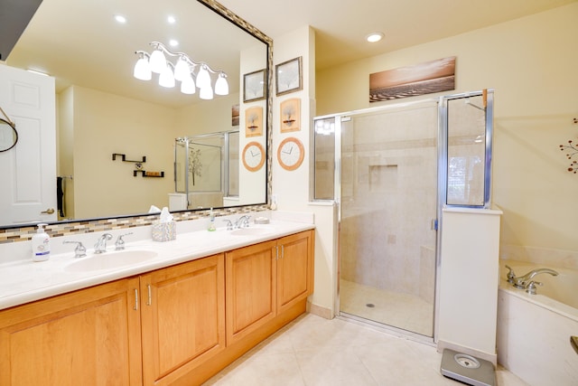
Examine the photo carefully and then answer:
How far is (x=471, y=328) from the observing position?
1810 mm

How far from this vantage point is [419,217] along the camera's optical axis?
8.80 feet

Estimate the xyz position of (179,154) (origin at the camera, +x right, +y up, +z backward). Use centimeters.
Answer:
(-88, 31, -203)

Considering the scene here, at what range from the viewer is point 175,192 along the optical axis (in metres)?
1.99

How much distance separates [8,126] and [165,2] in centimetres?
130

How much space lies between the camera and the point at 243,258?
1.71 metres

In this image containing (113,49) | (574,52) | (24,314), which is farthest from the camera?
(574,52)

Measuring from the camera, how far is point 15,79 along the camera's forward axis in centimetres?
129

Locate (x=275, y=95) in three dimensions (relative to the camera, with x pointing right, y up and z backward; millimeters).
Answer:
(-138, 1029, -2670)

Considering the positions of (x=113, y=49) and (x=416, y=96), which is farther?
(x=416, y=96)

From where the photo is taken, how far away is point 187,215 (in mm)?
1988

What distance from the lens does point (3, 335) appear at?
0.84 metres

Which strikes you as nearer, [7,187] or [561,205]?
[7,187]

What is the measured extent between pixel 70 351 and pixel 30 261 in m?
0.56

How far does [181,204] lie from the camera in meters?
2.00

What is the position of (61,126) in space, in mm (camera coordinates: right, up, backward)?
(-1308, 385, -1457)

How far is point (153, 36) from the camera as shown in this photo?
184cm

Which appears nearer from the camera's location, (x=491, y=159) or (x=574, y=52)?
(x=491, y=159)

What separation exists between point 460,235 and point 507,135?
1316 mm

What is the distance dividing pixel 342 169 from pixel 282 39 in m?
1.49

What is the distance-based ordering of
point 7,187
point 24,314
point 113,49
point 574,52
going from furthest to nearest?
point 574,52, point 113,49, point 7,187, point 24,314

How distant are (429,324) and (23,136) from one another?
3.13 meters

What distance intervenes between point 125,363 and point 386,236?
2.60 m
